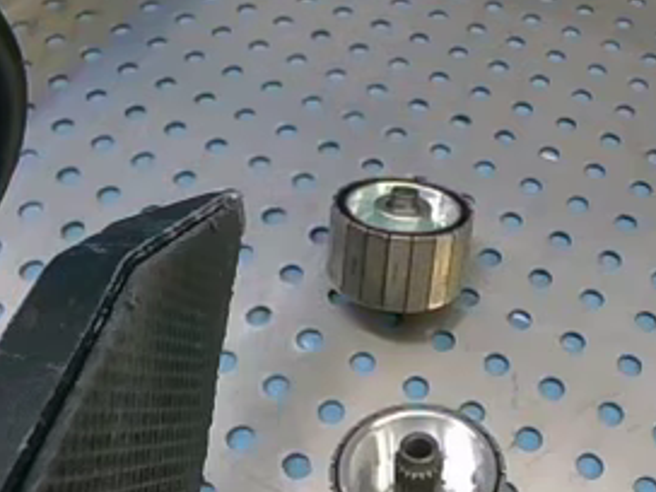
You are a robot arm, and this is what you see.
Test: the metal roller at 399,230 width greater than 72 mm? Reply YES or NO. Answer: NO
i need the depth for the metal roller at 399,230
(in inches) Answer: The camera is separated from the metal roller at 399,230 by 9.1 in.
